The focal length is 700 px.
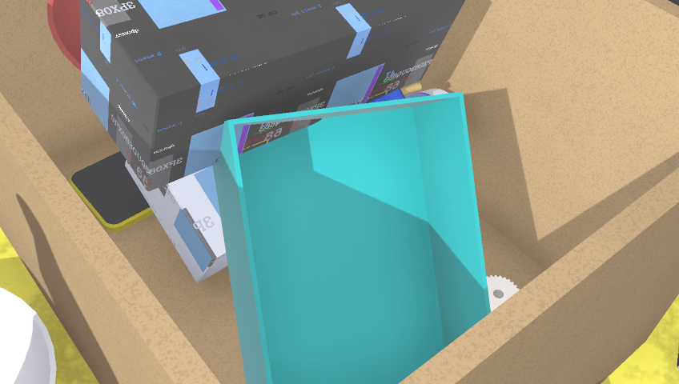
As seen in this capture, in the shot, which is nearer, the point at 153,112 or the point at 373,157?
the point at 153,112

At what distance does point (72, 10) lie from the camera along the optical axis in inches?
16.50

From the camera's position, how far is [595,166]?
423mm

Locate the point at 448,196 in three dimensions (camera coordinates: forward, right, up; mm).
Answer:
(385, 60, -2)

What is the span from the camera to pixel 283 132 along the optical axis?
14.64 inches

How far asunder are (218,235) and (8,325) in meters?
0.141

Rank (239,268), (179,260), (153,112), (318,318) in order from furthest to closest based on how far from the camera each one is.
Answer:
(179,260)
(318,318)
(239,268)
(153,112)

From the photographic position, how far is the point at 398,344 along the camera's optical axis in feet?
1.338

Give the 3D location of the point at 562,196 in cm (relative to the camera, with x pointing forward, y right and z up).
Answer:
(45.6, 14.6, -0.3)

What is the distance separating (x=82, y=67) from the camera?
337 millimetres

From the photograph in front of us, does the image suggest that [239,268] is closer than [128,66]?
No

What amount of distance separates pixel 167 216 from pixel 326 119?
0.141 metres

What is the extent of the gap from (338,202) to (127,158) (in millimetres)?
118

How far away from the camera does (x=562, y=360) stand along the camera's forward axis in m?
0.297

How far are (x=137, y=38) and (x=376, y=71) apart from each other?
0.139 metres

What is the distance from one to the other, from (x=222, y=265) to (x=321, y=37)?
0.664 feet

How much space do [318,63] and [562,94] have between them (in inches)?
6.50

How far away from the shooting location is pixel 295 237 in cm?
38.5

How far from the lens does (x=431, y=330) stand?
16.34 inches

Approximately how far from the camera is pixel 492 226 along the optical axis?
529 millimetres

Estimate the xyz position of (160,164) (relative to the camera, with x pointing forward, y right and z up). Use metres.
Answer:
(0.320, -0.082, 0.013)

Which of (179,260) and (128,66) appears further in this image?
(179,260)

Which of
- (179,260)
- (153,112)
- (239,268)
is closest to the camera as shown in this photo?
(153,112)
